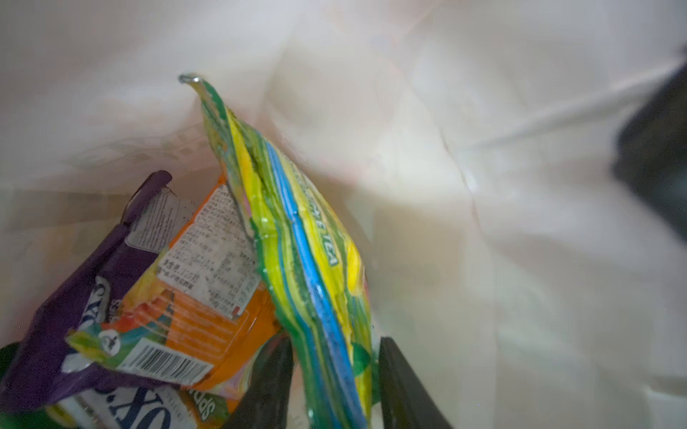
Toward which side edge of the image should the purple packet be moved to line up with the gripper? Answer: Right.
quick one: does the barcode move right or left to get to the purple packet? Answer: Left.
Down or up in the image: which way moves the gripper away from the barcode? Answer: Up.
